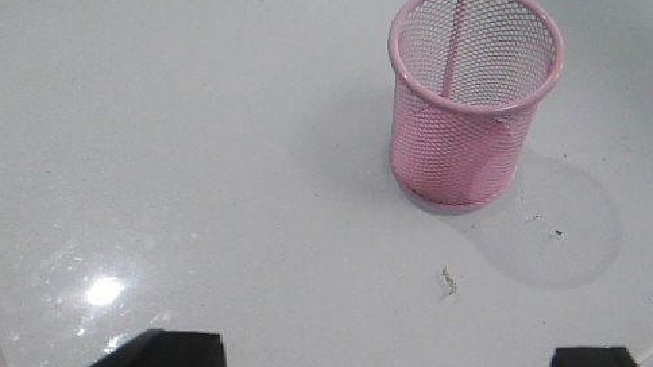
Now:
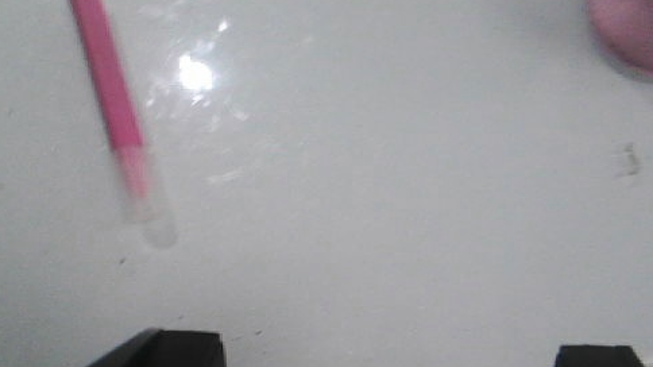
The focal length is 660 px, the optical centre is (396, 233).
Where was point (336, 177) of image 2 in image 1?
hidden
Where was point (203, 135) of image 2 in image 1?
[55, 346]
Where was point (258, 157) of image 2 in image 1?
hidden
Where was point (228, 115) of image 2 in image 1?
[79, 322]
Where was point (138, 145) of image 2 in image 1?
out of view
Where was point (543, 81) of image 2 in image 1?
[362, 231]
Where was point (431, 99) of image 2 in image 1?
[267, 266]
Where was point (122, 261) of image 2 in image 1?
out of view
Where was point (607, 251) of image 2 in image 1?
[447, 366]
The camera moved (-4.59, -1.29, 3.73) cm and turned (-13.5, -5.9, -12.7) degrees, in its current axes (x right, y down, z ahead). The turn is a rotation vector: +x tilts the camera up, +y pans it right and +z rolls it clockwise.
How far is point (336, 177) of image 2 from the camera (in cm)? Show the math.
In image 1: hidden, so can't triangulate
Estimated depth ≈ 32.8 cm
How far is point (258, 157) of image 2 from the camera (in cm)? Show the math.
In image 1: hidden, so can't triangulate
Estimated depth ≈ 33.0 cm
